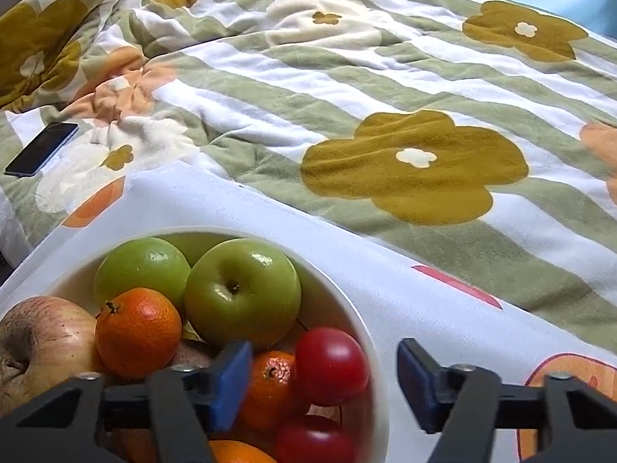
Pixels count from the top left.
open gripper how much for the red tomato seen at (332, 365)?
3.0 cm

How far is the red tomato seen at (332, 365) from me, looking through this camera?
16.8 cm

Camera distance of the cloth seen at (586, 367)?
20.4 cm

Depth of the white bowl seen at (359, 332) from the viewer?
18.9 cm

